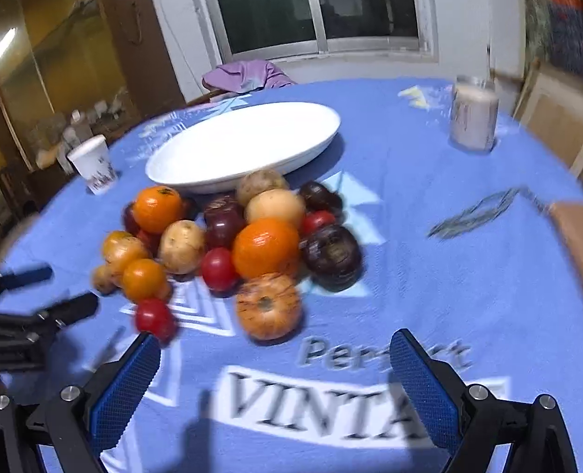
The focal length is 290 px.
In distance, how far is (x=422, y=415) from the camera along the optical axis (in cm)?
7.4

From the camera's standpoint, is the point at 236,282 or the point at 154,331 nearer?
the point at 154,331

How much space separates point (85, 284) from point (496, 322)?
363mm

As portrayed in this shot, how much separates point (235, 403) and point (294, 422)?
35 mm

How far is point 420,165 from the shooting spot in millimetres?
296

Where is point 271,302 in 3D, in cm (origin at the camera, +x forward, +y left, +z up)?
(15.8, 1.1, -3.7)

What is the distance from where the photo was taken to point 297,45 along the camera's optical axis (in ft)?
4.27

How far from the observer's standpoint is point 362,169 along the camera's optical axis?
0.30 metres

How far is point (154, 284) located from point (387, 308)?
0.16 meters

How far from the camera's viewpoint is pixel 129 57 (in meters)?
0.97

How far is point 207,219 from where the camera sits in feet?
0.82

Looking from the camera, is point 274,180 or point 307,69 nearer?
point 274,180

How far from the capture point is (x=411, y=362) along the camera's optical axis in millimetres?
90

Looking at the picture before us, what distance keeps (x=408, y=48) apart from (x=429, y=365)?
1.62 m

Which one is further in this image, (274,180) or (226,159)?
(226,159)

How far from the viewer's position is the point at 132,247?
0.21m

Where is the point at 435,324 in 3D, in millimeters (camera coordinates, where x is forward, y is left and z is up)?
(156, -90, -53)
